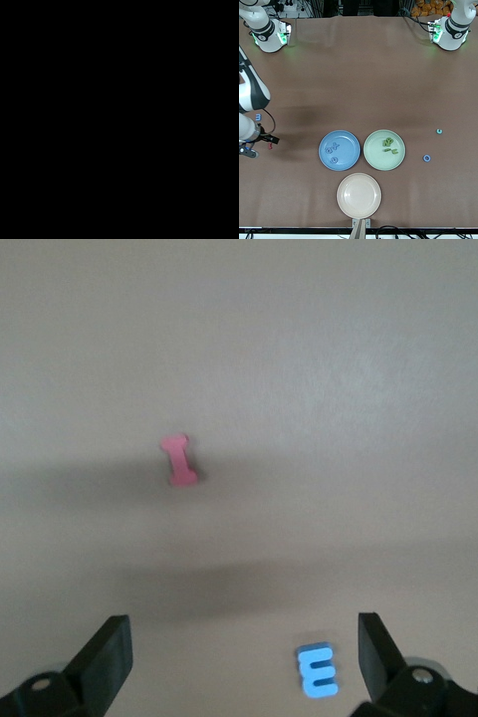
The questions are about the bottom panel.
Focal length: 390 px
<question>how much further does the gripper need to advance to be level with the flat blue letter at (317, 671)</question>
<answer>Roughly 9.8 cm ahead of the tips.</answer>
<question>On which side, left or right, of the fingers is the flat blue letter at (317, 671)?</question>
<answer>Should be right.</answer>
